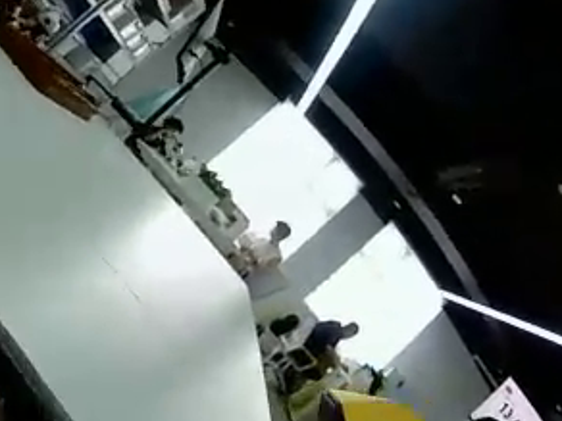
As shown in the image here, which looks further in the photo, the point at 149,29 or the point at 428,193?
the point at 428,193

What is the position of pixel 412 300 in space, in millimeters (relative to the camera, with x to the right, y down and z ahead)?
(1981, 1255, 5630)

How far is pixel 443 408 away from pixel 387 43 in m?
5.218

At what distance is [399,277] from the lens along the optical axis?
18.440 feet

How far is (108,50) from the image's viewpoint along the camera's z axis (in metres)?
3.725

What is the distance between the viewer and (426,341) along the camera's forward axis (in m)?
5.617

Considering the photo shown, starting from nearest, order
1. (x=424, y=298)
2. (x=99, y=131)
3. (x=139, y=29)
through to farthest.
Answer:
(x=99, y=131), (x=139, y=29), (x=424, y=298)

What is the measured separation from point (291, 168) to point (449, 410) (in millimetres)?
4501

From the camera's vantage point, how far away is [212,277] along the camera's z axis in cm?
97.8

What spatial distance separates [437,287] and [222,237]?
388.3cm

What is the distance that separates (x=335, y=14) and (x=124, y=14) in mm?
1933

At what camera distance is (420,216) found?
5.034 meters

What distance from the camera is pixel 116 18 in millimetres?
3181

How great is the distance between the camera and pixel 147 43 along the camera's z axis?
402.8 centimetres

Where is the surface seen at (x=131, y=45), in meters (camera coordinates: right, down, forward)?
(-1.464, -1.756, 3.796)

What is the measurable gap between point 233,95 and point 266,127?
60.2 centimetres

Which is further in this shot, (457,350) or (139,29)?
(457,350)

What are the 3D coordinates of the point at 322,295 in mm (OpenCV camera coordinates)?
(581, 1101, 5342)

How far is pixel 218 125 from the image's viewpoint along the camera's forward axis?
5.069 m

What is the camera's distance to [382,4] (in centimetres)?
291.4

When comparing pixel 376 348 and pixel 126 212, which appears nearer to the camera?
pixel 126 212

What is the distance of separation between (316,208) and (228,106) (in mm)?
1756

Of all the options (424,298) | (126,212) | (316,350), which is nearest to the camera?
(126,212)
